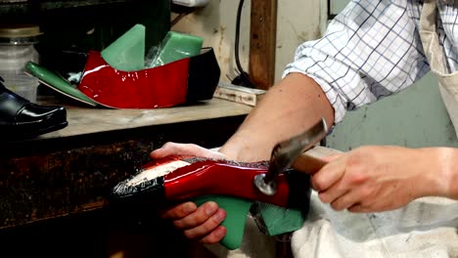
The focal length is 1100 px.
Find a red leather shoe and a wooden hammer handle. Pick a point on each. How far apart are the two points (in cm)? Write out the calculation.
Red leather shoe: pixel (211, 182), depth ≈ 141.7 cm
Wooden hammer handle: pixel (308, 163), depth ≈ 138.7 cm
Difference in the image plane ≈ 12.5 cm
Depth difference = 141.7 - 138.7 = 3.0 cm
Straight-line distance = √(difference in the image plane² + depth difference²) = √(12.5² + 3.0²) = 12.9 cm
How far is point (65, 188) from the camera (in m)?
1.98
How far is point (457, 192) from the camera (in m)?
1.41
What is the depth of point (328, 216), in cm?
151.3
